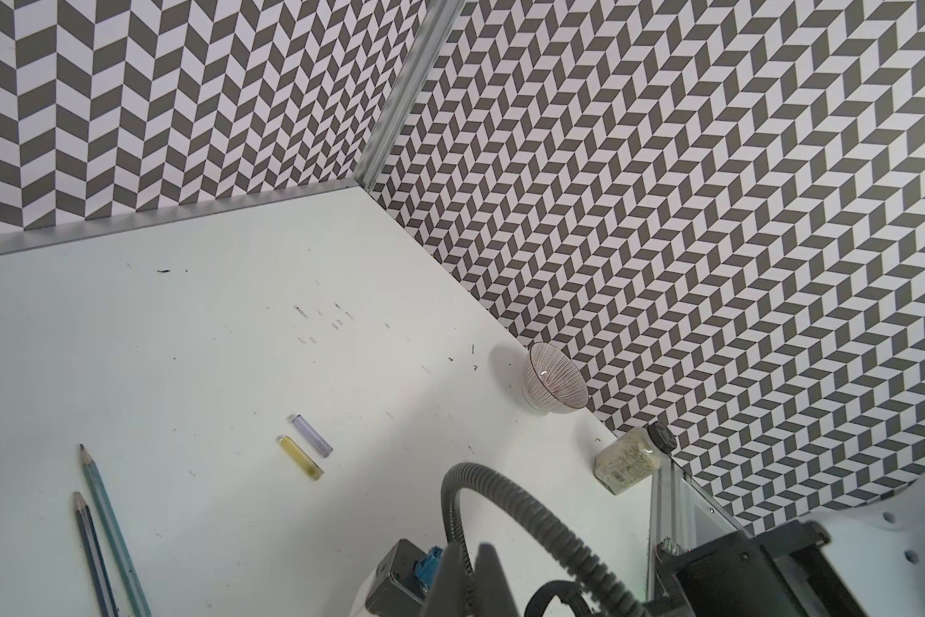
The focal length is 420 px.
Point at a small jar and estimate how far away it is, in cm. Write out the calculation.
Pixel: (627, 469)
Edge pixels: (601, 481), (669, 431)
Span in pixels = sqrt((669 - 601)^2 + (481 - 431)^2) = 84 px
Physical span ≈ 11.7 cm
Distance from the camera = focal length * physical span / span in pixels = 420 * 11.7 / 84 = 58.5 cm
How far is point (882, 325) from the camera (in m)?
0.582
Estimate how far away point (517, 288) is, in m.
0.787
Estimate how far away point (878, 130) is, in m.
0.516
